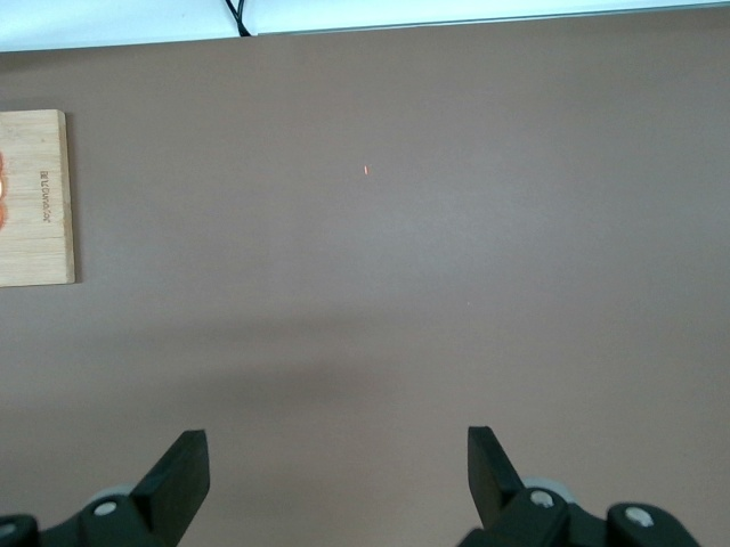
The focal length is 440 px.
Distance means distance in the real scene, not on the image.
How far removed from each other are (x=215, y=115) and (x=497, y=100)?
15.35 inches

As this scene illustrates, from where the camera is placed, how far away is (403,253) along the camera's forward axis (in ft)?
1.994

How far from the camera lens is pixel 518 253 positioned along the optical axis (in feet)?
1.986

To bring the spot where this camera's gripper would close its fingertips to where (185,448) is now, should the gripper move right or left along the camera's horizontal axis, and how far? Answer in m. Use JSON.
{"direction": "left", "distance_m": 0.045}

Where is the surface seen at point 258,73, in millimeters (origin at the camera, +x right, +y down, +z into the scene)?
(-151, -279, 606)

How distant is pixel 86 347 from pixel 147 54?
41.9 cm

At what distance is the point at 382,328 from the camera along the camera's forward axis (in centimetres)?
61.0

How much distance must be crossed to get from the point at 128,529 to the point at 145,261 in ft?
1.916

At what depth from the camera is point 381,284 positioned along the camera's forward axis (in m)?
0.609

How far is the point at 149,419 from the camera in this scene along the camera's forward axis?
2.023 ft

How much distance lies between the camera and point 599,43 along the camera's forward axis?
0.598 m

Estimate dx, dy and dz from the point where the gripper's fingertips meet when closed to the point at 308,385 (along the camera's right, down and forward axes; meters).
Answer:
(-0.072, 0.094, 0.449)

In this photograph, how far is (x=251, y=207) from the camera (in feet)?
1.999

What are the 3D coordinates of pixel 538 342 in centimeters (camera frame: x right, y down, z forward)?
(23.6, 9.3, 60.7)

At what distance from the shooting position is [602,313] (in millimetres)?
605

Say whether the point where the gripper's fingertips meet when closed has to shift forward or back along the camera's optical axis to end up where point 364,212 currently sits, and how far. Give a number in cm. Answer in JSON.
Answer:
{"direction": "forward", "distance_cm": 44.4}

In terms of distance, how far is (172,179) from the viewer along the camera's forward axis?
2.001ft

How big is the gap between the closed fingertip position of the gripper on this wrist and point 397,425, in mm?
475

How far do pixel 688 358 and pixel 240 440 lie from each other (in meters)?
0.633

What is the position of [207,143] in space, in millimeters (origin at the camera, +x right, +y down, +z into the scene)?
(-223, -183, 609)

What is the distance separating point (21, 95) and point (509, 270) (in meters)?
0.721

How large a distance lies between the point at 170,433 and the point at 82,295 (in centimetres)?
23.0
